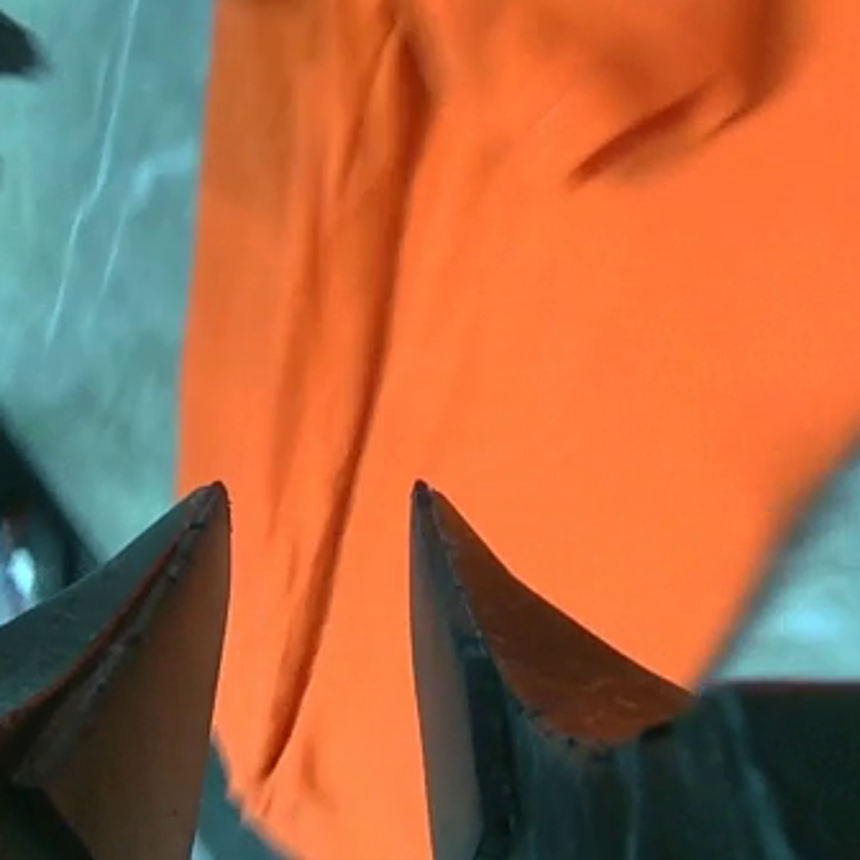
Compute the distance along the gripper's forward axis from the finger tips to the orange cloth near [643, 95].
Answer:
Looks like 7.9 cm.
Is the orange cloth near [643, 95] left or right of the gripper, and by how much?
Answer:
5.9 cm to the right, roughly.
